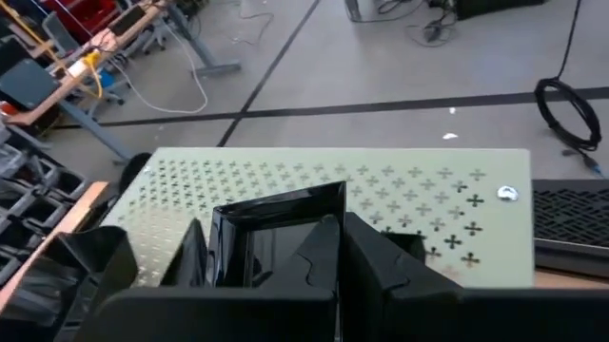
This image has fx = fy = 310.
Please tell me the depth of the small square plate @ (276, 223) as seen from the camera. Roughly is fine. Around 12 cm.
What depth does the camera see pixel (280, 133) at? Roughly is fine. Roughly 195 cm from the viewpoint.
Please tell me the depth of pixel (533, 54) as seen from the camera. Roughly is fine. 151 cm or so.
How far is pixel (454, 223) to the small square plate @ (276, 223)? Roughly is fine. About 9 cm apart.
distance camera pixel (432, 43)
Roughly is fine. I'd estimate 189 cm.
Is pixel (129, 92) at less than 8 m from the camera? Yes
